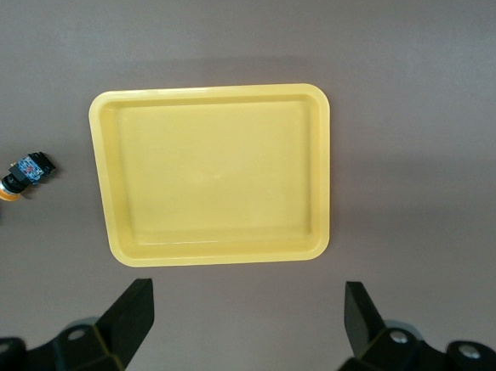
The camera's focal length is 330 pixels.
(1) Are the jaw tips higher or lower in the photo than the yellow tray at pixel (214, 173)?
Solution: The jaw tips are lower in the photo.
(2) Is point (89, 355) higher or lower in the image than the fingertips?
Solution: In the image, point (89, 355) appears lower than the fingertips.
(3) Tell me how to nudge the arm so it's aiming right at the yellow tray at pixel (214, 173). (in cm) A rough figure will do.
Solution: 8 centimetres to the left / 1 centimetre up.
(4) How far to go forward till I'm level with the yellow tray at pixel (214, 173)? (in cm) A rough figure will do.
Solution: 34 centimetres.
